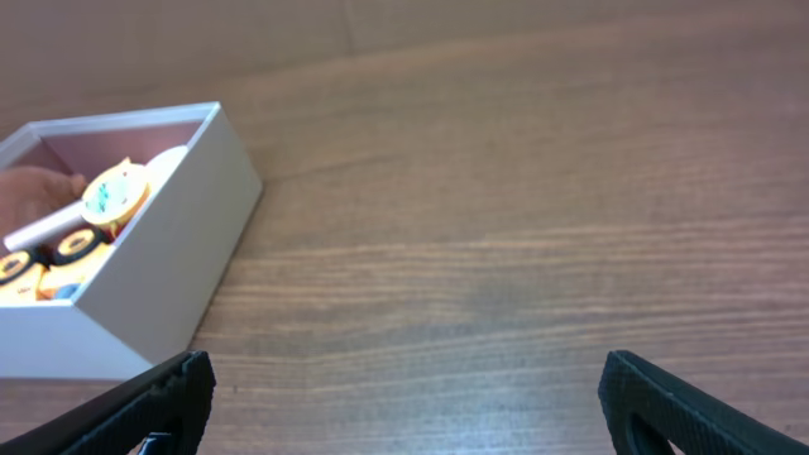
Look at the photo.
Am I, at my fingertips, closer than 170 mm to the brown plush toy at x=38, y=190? No
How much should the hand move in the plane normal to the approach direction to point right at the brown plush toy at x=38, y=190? Left by 284 mm and down by 35 mm
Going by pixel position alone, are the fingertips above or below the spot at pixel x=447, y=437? Above
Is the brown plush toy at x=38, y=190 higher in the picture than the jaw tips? Yes
